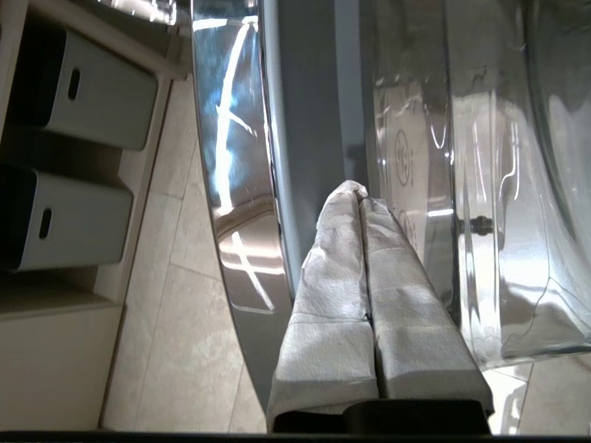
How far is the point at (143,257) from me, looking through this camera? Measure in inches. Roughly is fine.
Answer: 52 inches.
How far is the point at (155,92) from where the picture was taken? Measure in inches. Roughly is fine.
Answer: 51 inches.
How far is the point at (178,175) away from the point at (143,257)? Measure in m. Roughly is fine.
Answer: 0.29 metres.
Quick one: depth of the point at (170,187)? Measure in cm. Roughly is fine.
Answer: 128 centimetres.
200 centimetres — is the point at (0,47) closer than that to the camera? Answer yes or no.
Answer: Yes.
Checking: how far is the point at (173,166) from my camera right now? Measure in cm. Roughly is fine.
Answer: 128 centimetres.
